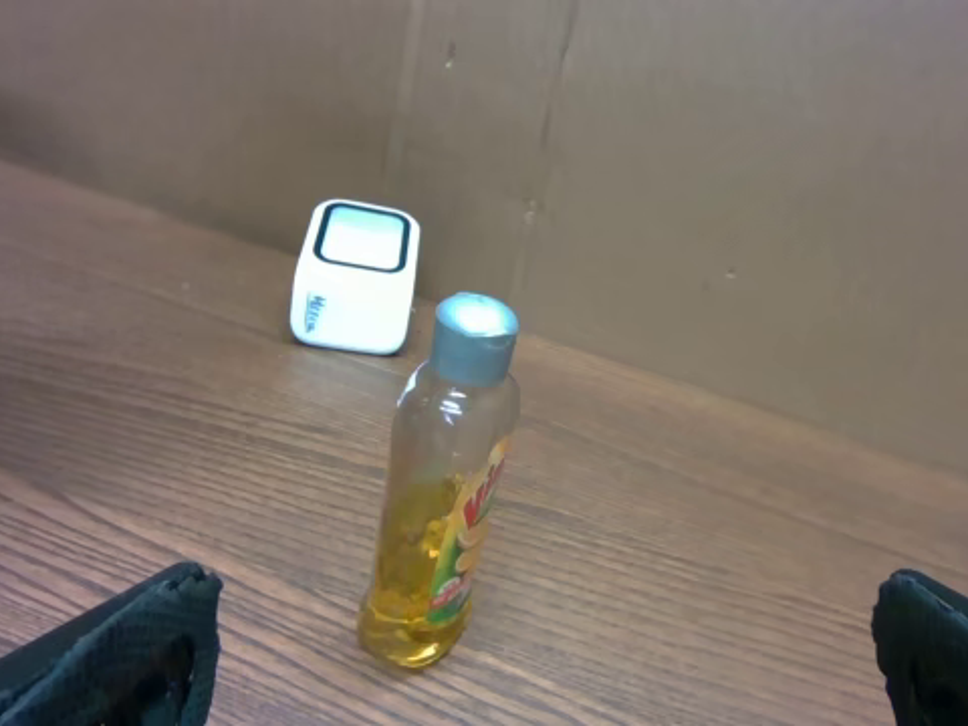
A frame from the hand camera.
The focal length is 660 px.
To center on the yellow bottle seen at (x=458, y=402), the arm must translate left.
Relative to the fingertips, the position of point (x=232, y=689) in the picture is lower.
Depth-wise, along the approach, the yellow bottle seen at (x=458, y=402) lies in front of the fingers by 0.140 m.
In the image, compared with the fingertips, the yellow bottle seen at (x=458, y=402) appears higher.
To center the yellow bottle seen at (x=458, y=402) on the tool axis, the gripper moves 0.039 m to the left and 0.043 m down.
